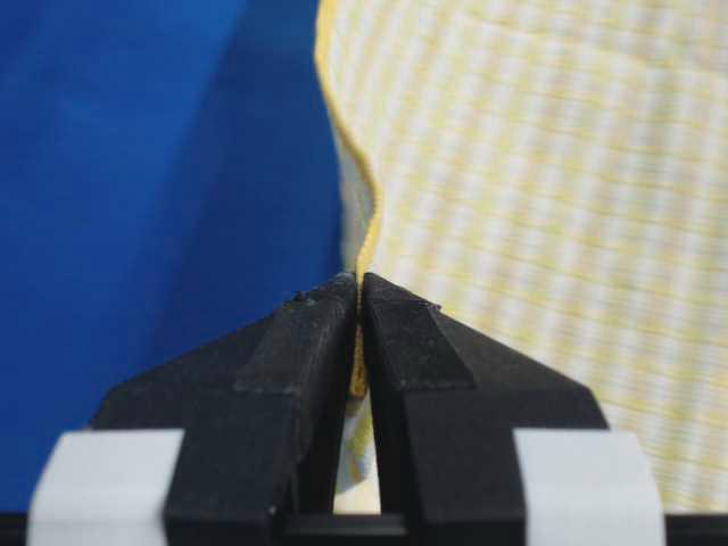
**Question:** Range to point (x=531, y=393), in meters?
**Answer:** 0.081 meters

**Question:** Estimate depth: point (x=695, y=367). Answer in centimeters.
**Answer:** 22.6 centimeters

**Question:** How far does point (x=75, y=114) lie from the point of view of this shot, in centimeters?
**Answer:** 26.8 centimeters

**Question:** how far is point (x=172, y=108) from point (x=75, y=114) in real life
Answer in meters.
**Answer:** 0.036 meters

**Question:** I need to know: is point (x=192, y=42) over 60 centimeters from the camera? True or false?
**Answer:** false

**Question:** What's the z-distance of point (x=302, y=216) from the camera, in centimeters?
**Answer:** 25.2 centimeters

